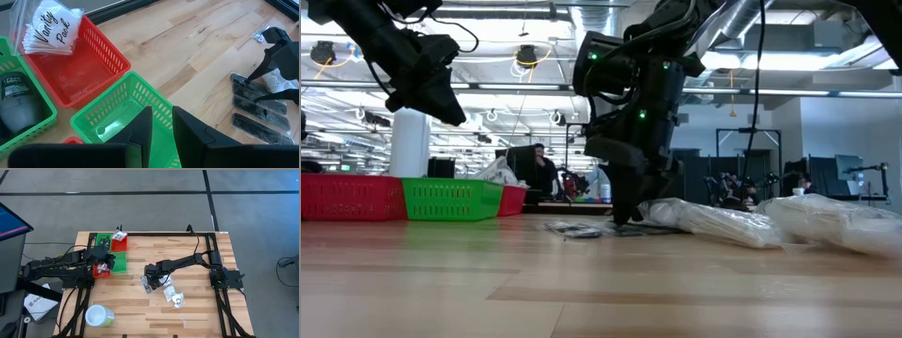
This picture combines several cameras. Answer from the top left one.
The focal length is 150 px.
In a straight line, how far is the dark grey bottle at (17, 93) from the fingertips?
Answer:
21.1 cm
